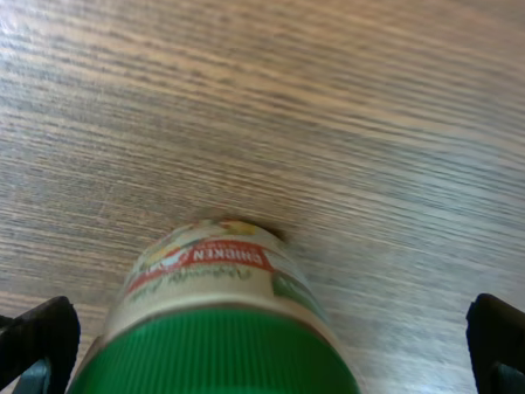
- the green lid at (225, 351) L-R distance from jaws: 0.8 cm left
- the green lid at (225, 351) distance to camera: 6.9 cm
